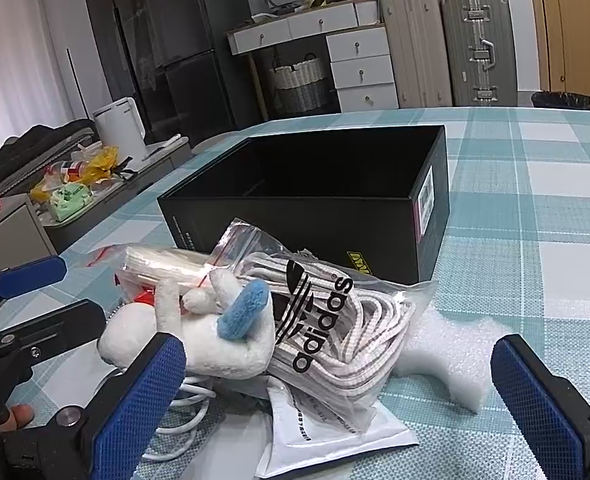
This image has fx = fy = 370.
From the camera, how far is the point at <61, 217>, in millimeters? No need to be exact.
Somewhere near 848 mm.
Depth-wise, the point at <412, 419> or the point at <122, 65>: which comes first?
The point at <412, 419>, I think.
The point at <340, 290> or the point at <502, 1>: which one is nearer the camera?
Going with the point at <340, 290>.
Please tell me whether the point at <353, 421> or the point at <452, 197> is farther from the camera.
The point at <452, 197> is the farther one.
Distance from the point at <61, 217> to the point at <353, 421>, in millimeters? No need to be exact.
That's roughly 969 mm.
